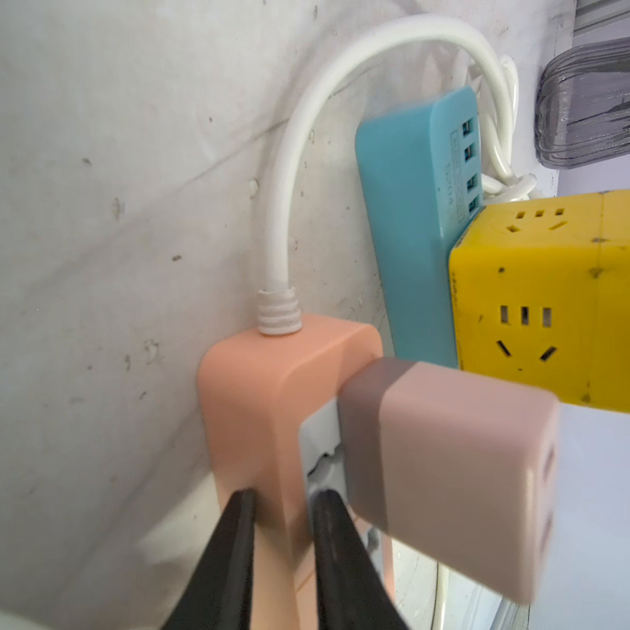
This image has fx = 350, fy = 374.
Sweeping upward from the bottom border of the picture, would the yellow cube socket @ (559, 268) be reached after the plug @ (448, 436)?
yes
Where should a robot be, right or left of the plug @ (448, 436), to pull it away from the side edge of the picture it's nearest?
left
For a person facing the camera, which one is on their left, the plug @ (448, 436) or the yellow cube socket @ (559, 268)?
the yellow cube socket
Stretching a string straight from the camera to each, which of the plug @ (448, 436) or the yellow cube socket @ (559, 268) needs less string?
the plug
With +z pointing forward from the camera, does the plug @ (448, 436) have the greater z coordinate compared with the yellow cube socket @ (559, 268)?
no
